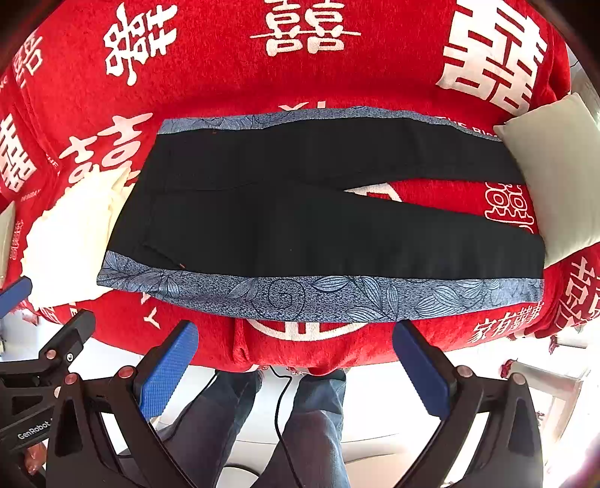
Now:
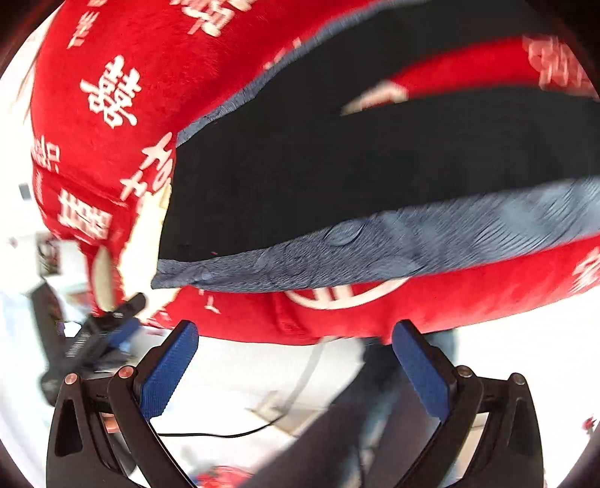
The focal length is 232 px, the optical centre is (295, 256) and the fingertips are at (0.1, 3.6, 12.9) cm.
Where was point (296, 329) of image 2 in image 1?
[247, 355]
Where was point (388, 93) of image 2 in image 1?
[387, 192]
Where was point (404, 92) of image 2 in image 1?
[399, 195]
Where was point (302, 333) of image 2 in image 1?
[252, 360]
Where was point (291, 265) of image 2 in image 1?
[276, 298]
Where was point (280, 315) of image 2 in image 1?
[239, 341]
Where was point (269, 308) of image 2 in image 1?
[225, 332]
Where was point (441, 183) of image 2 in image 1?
[413, 263]
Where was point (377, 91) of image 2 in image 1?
[380, 188]
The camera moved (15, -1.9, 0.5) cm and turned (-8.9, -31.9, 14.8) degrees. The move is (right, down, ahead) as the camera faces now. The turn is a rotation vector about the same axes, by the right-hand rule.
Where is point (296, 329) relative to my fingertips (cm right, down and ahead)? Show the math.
In image 1: (247, 355)
Lens distortion: small
Corrected for the turn = (247, 355) rotated by (8.9, 31.9, -14.8) degrees = (402, 311)
Shift in x = 402 - 296 = 106 px
Pixels from centre = 402 - 295 = 107 px
Depth = (focal length × move right - pixels from centre × move ahead) / shift = (232 × 15 - 107 × 0.5) / 106 = (3480 - 53.5) / 106 = 3426.5 / 106 = 32.3 cm
Right of the camera ≈ 0.2 cm
Down from the camera ≈ 10.5 cm
Offset = (right, down, depth) - fingertips = (0.2, 10.5, 32.3) - (0.1, 3.6, 12.9) = (0.1, 6.9, 19.4) cm
Is that point where the fingertips would close? no
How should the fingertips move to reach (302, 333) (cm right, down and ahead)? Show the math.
In image 1: (252, 360)
Lens distortion: small
Corrected for the turn = (252, 360) rotated by (8.9, 31.9, -14.8) degrees = (409, 316)
Shift in x = 409 - 302 = 107 px
Pixels from centre = 409 - 295 = 114 px
Depth = (focal length × move right - pixels from centre × move ahead) / shift = (232 × 15 - 114 × 0.5) / 107 = (3480 - 57) / 107 = 3423 / 107 = 32.0 cm
Right of the camera ≈ 1.1 cm
Down from the camera ≈ 11.1 cm
Offset = (right, down, depth) - fingertips = (1.1, 11.1, 32.0) - (0.1, 3.6, 12.9) = (1.0, 7.5, 19.1) cm
Is that point where the fingertips would close? no
